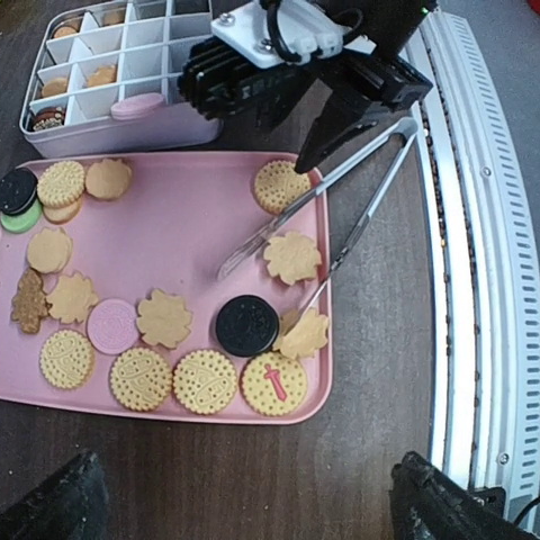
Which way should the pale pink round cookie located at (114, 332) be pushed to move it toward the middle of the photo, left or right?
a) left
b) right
b) right
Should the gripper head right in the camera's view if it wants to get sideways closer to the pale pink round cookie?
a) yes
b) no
b) no
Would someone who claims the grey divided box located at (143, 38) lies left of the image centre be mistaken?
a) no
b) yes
a) no
